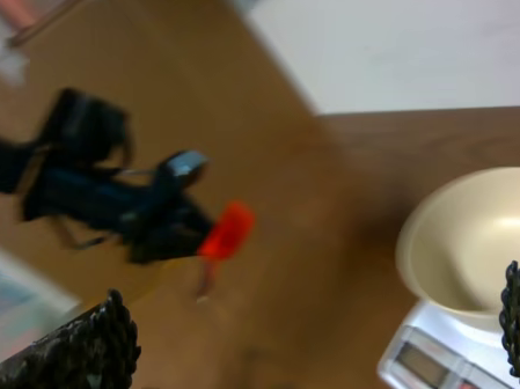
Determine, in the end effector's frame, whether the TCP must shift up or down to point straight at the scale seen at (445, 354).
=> down
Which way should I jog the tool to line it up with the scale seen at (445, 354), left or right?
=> right
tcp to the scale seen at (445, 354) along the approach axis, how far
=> 7.5 inches
